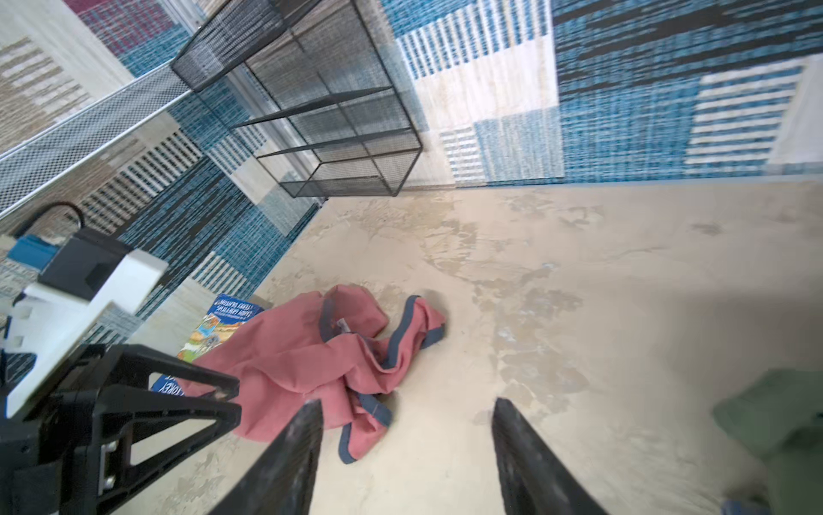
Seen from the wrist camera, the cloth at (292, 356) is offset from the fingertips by 14.0 cm left.
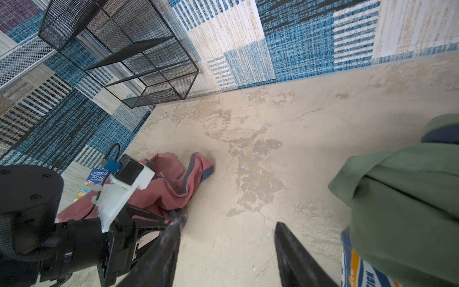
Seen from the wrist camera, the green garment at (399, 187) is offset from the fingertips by 13.1 cm right.
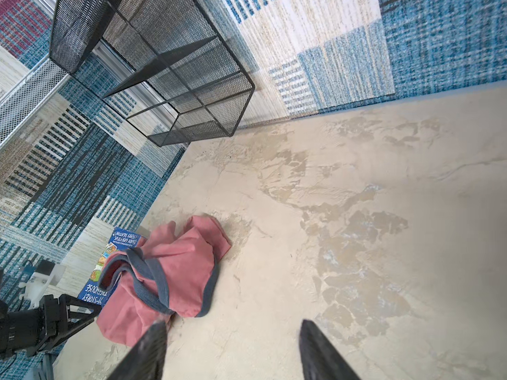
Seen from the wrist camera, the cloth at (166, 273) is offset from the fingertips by 9.6 cm left.
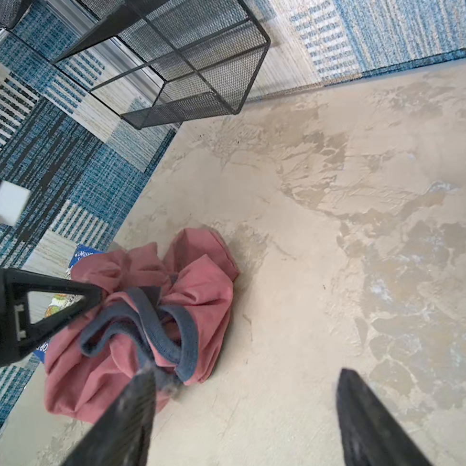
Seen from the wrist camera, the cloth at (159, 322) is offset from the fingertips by 8.1 cm left.
